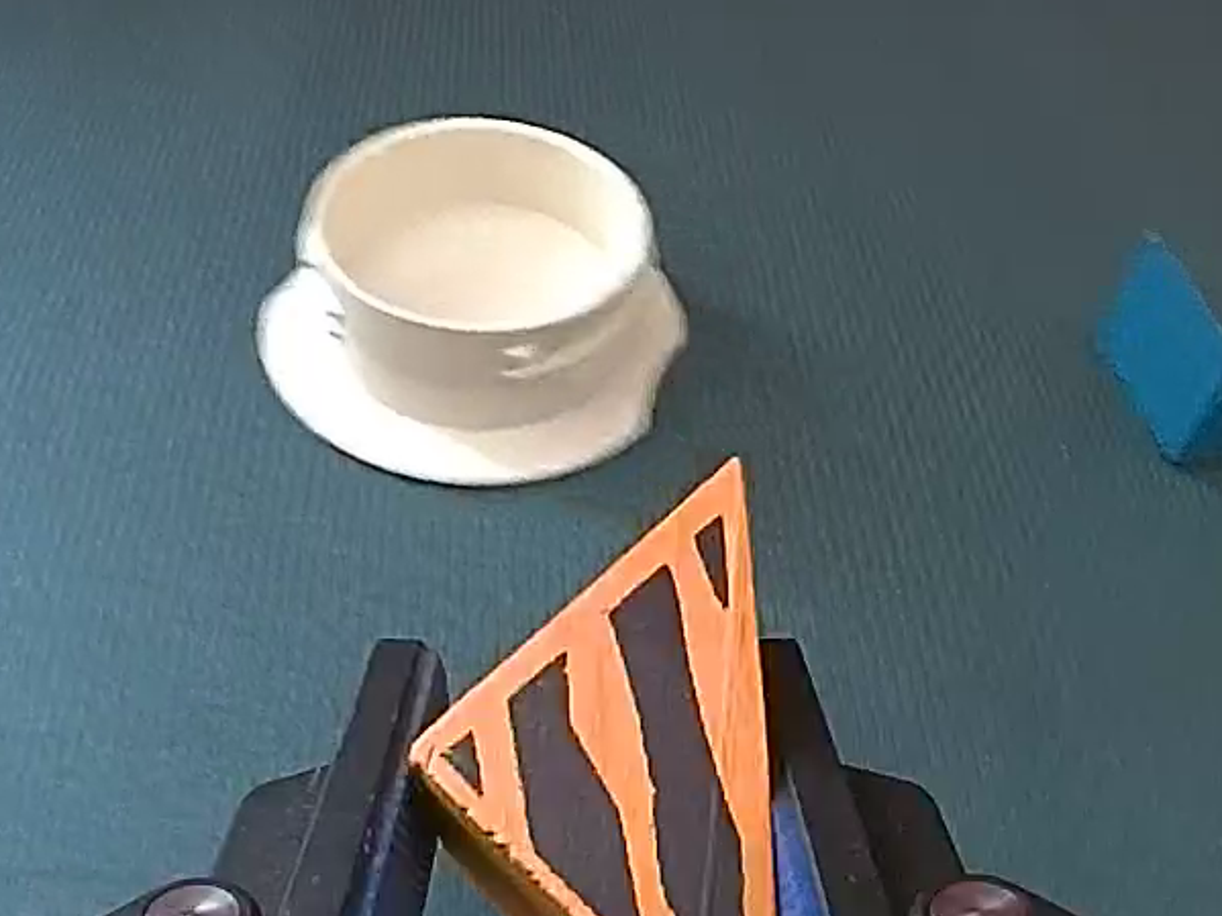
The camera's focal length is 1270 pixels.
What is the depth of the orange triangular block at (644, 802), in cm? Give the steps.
Actual span ~ 2.6 cm
Edges: (446, 822), (771, 790)
Apparent span = sqrt((771 - 446)**2 + (822 - 790)**2) = 327 px
Distance from the camera = focal length * actual span / apparent span = 1270 * 2.6 / 327 = 10.1 cm
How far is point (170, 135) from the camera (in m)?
0.232
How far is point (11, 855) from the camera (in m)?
0.131
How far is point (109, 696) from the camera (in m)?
0.148
